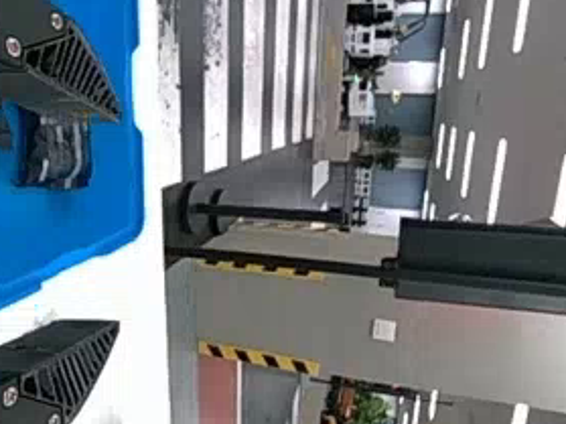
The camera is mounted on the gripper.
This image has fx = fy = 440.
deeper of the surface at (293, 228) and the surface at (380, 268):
The surface at (293, 228)
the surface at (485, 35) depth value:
7.98 m
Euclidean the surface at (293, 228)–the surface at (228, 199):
0.55 m
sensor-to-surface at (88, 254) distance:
0.41 m
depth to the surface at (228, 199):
3.26 m
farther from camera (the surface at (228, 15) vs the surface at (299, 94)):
The surface at (299, 94)
